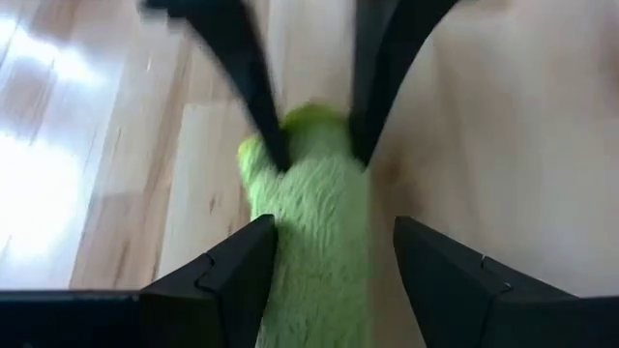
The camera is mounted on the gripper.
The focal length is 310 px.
To get my fingers lined up with the lime green towel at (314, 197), which way and how far do I move sideways? left by 0.4in
So how far away from us is the lime green towel in this picture? 4.3in
In the wrist cam view, is the lime green towel up or down from where the gripper points, and by how much? up by 0.5in
